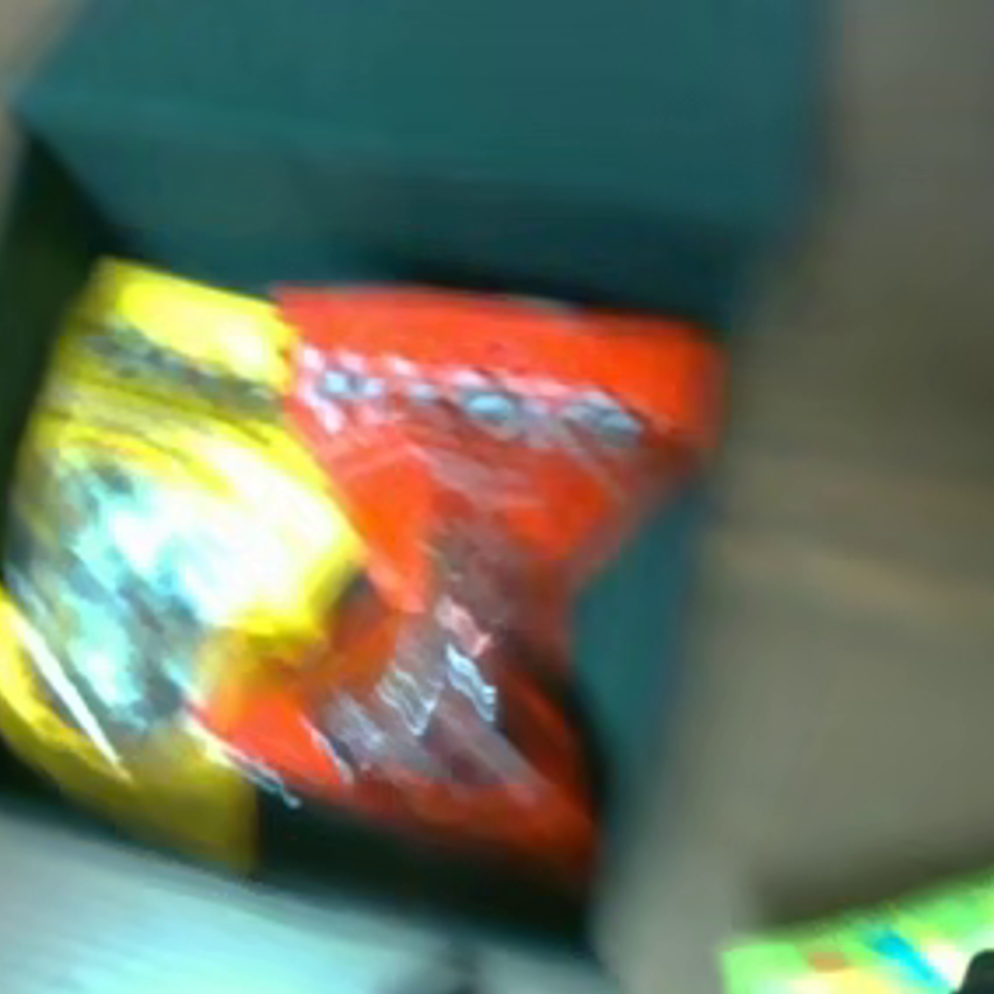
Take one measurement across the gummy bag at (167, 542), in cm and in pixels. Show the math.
Actual size ≈ 15.7 cm
Edges: (78, 796), (253, 301)
Size in pixels = √((253 - 78)² + (796 - 301)²) = 525 px
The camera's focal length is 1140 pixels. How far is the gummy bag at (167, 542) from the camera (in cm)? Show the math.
Distance from the camera = focal length · actual size / size in pixels = 1140 · 15.7 / 525 = 34.1 cm
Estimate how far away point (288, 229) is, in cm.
32.6
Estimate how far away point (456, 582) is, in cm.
31.4
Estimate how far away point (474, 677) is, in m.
0.310
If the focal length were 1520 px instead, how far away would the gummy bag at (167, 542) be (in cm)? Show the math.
Distance from the camera = focal length · actual size / size in pixels = 1520 · 15.7 / 525 = 45.5 cm
